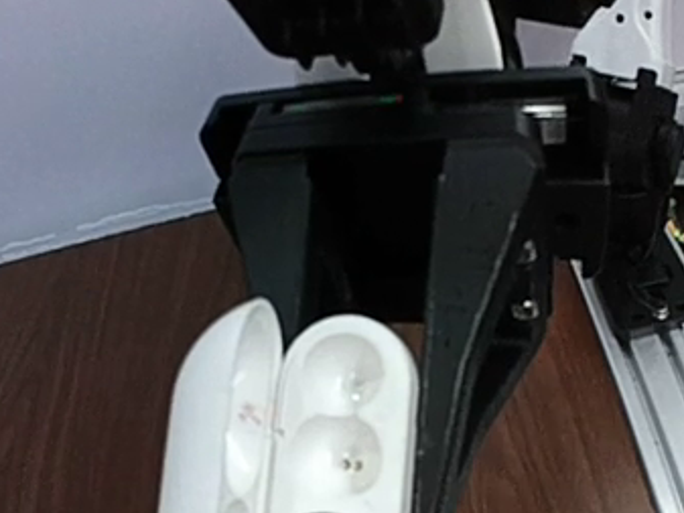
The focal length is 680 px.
The point at 17,400 is how far from the point at 82,511?
(A) 10 inches
(B) 6 inches
Answer: B
From where the camera stands, is the point at 624,303 or the point at 224,414 closer?
(A) the point at 224,414
(B) the point at 624,303
Answer: A
If you stretched a string from the point at 624,303 straight to the point at 680,236, how long would it be?
(A) 4 inches
(B) 2 inches
(C) 10 inches
(D) 6 inches
Answer: A
Can you tell me whether the point at 3,382 or the point at 82,511 is closer to the camera?
(A) the point at 3,382
(B) the point at 82,511
Answer: B
How much distance separates the camera from the point at 67,319?
(A) 38 inches
(B) 24 inches
Answer: B
depth of the point at 17,400
(A) 14 inches
(B) 9 inches
(C) 21 inches
Answer: C
How far away from the viewer does the point at 680,236 sit?
(A) 12 inches
(B) 32 inches
(C) 52 inches
(D) 19 inches
Answer: D
